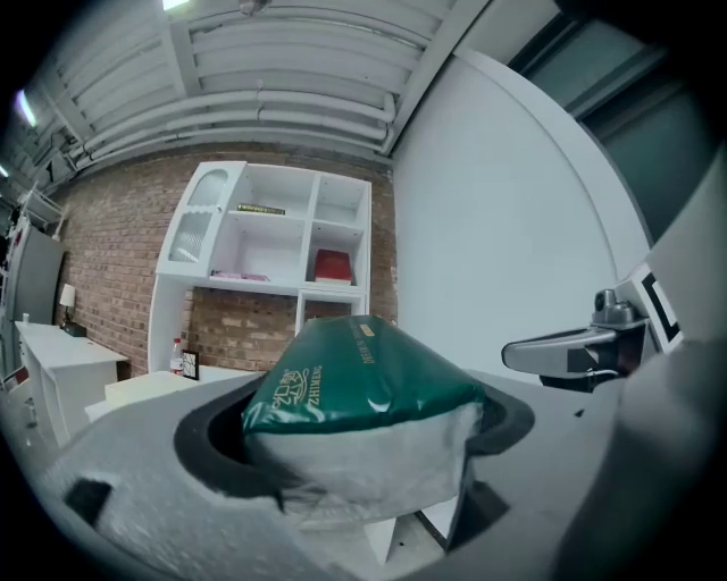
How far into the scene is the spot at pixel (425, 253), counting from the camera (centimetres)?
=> 92.9 cm
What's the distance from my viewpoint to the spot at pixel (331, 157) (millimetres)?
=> 1242 mm
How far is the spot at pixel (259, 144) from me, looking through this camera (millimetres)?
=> 1069 mm
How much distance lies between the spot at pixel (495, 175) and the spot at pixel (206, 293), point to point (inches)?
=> 61.6 in
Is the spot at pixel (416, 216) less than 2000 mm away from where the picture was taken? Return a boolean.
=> true
